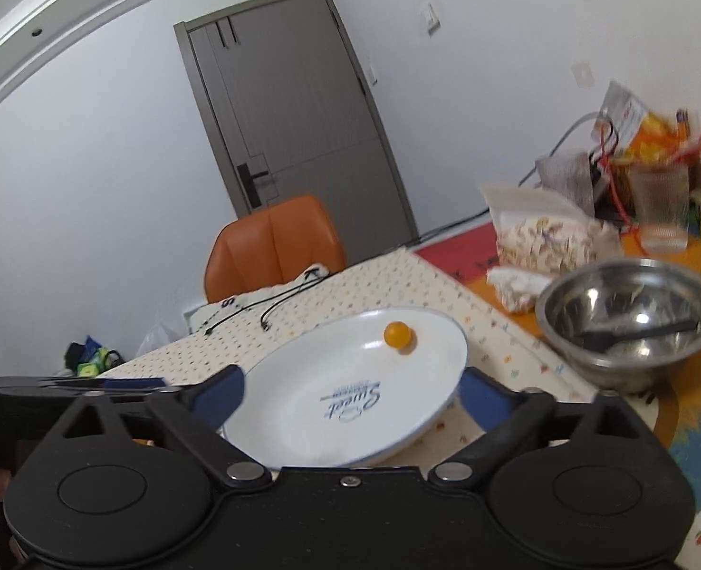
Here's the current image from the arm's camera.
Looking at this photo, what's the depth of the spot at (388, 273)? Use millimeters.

592

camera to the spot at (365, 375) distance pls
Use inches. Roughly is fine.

13

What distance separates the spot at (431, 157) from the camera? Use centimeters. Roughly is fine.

144

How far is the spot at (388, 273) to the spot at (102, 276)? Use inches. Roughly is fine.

72

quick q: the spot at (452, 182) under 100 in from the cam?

yes

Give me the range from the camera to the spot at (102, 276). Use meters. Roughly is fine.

1.68

